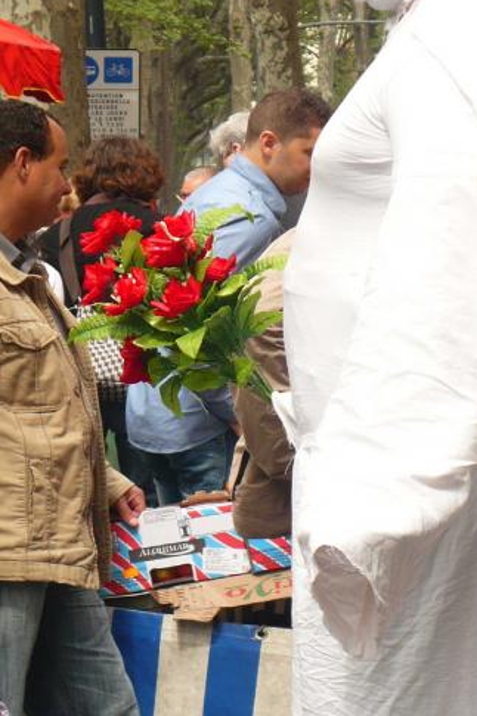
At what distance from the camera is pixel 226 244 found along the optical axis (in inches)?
213

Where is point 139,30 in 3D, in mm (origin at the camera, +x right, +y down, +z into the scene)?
(-1863, -6175, 35046)

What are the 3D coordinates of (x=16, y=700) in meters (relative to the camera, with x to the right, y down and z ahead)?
(-0.47, 0.73, 3.98)

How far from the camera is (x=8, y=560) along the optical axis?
386 centimetres

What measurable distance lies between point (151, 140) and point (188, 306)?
1507 inches

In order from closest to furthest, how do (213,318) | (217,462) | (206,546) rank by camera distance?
(213,318), (206,546), (217,462)

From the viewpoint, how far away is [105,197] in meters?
6.85

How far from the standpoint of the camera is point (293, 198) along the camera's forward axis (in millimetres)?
6079

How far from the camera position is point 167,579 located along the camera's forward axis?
434cm

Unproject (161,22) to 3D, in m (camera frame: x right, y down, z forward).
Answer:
(-1.40, -6.11, 33.91)

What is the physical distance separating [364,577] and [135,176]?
181 inches

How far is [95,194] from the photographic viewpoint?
705 cm

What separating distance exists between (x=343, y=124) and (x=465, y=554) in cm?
62

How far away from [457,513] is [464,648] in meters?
0.33

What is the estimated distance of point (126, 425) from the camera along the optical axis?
21.0 feet

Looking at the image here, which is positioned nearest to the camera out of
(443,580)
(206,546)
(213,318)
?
(443,580)

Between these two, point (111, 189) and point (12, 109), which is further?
point (111, 189)

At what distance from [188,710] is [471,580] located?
183 cm

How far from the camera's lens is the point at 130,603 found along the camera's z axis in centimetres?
439

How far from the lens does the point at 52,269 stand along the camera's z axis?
6887mm

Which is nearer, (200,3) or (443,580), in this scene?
(443,580)

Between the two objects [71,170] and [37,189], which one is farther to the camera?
[71,170]

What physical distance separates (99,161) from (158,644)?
2.92 meters
